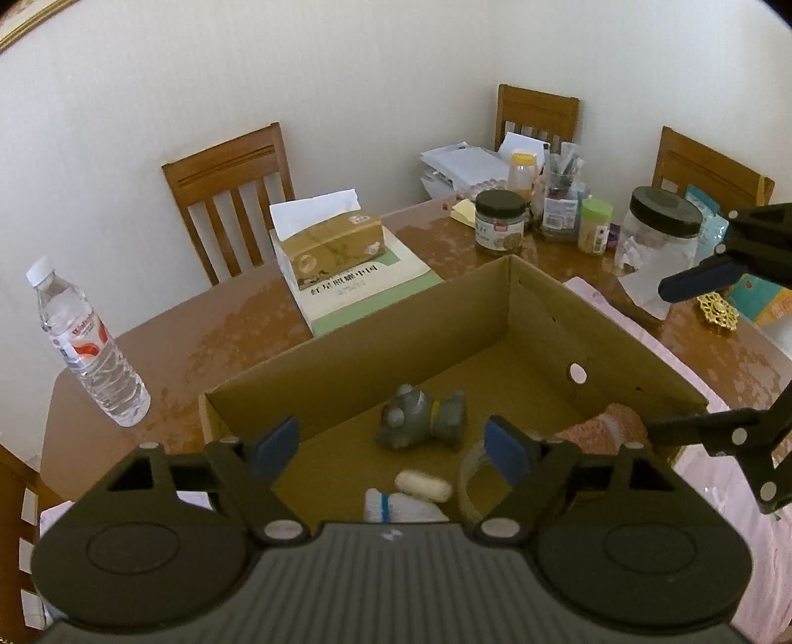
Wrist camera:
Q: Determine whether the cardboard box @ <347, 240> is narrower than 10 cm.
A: yes
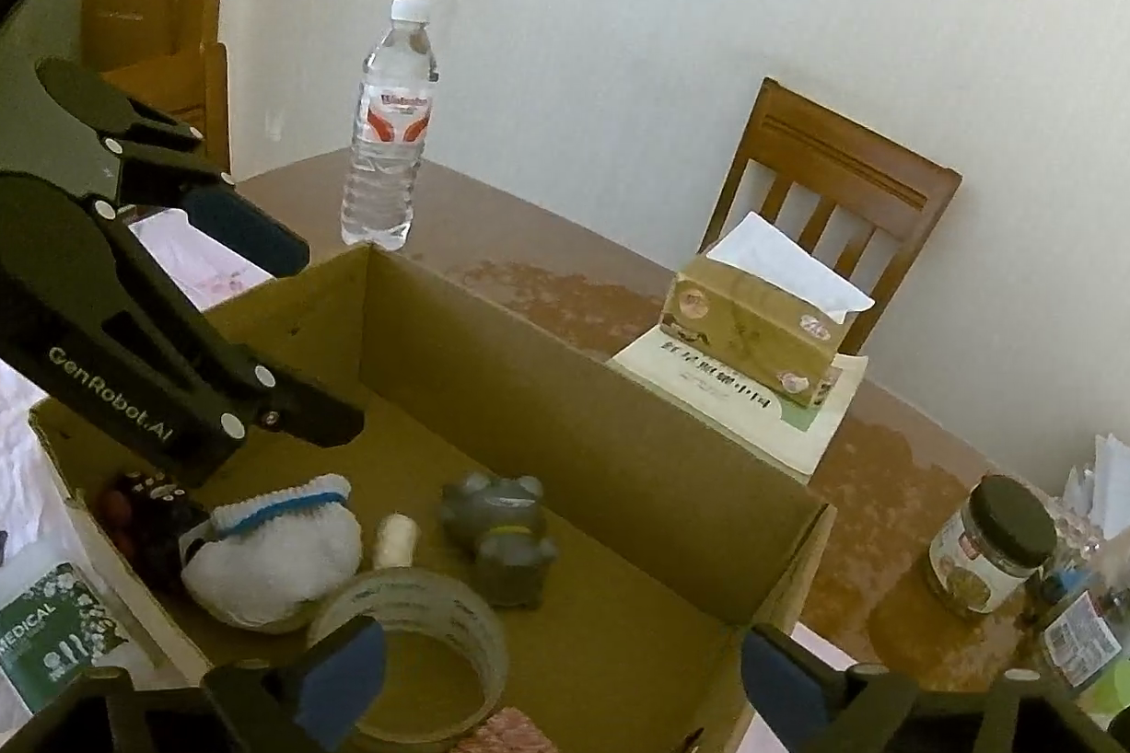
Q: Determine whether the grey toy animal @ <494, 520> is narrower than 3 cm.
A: no
